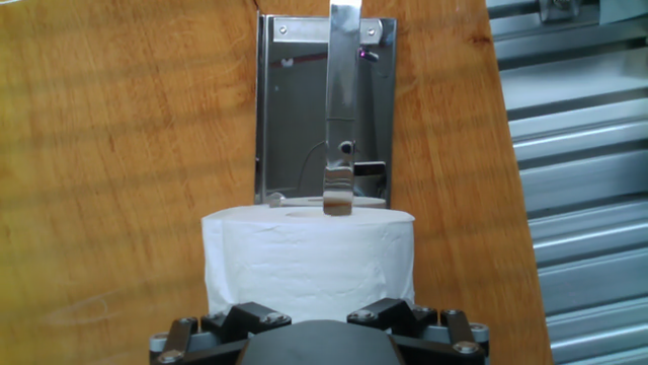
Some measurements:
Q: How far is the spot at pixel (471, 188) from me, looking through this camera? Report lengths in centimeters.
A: From the lens, the spot at pixel (471, 188) is about 34.8 cm away.
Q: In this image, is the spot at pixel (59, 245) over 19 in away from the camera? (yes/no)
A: no
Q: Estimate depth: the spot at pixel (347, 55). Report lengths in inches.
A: The spot at pixel (347, 55) appears at a camera distance of 10.5 in.
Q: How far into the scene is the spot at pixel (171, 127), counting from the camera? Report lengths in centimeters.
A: The spot at pixel (171, 127) is at a depth of 33.5 cm.
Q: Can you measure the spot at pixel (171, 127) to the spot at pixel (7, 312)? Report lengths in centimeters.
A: The direct distance between the spot at pixel (171, 127) and the spot at pixel (7, 312) works out to 17.6 cm.
